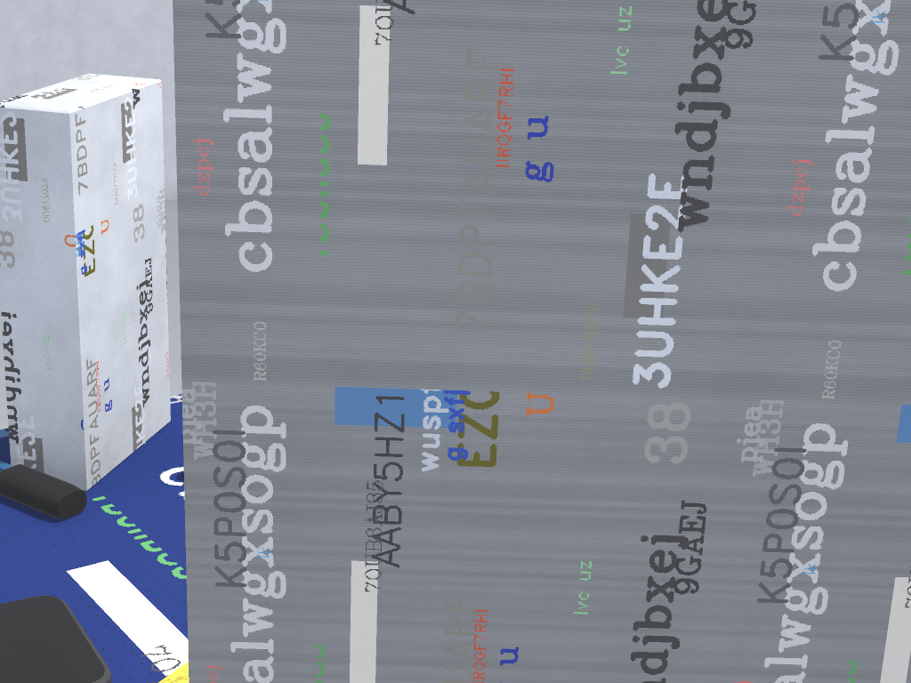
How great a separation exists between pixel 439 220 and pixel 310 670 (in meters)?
0.097

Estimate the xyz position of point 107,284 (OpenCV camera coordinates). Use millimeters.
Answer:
(-156, -26, 689)

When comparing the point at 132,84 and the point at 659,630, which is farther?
the point at 132,84

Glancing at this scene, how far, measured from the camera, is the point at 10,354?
0.681 meters

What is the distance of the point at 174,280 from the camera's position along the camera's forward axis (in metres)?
3.407

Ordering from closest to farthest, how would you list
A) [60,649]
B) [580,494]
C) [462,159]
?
[462,159] → [580,494] → [60,649]

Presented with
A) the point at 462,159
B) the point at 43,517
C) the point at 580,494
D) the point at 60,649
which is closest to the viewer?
the point at 462,159

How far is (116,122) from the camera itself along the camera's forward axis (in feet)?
2.227

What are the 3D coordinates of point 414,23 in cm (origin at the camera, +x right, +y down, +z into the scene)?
(-0.7, -5.6, 26.9)

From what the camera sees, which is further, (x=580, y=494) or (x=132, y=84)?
(x=132, y=84)

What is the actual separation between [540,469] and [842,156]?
8.1 centimetres

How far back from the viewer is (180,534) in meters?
0.658

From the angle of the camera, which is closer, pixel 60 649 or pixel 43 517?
pixel 60 649

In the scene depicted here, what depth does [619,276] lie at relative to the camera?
284 millimetres

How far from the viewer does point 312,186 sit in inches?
10.96

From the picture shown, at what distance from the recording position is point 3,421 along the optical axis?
260.7cm

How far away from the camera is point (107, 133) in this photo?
0.672 metres

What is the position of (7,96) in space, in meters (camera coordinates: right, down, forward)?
(-1.175, -0.643, 4.029)

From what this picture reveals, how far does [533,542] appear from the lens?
0.302 meters

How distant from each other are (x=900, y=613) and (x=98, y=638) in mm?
352

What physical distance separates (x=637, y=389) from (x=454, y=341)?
0.036 m

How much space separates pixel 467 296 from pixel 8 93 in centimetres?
397.3

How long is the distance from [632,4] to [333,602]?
130 mm
